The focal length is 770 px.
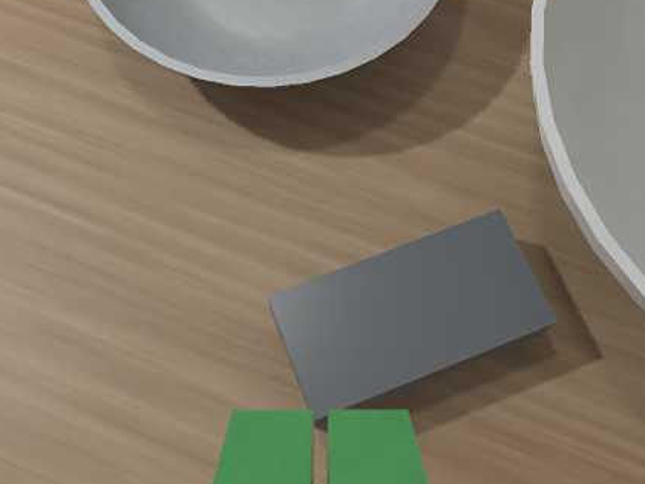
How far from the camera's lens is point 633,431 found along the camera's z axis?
208 millimetres

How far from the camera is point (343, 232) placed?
0.226 metres

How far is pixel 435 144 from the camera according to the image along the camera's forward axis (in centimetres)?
23.5

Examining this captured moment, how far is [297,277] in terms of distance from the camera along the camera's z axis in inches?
8.70

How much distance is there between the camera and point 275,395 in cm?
21.0

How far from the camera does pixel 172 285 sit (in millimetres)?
220

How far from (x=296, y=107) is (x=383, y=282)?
0.069 m

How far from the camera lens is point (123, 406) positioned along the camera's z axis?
0.209 meters

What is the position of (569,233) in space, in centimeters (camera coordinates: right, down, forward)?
(7.3, -0.3, 22.6)

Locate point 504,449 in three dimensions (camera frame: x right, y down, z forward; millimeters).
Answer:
(49, 55, 206)

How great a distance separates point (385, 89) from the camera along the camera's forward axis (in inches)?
9.51
